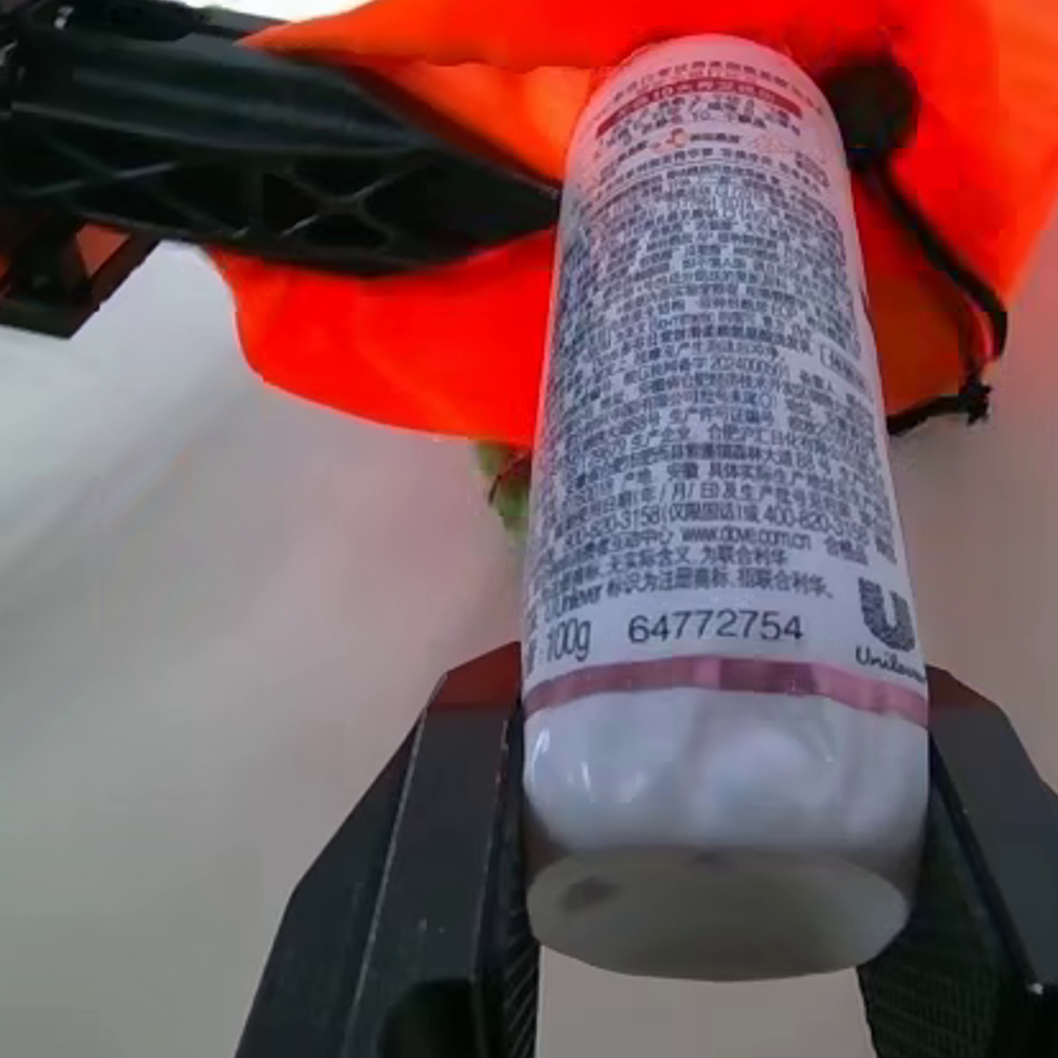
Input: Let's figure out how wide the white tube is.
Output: Around 29 mm
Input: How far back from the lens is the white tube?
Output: Around 73 mm
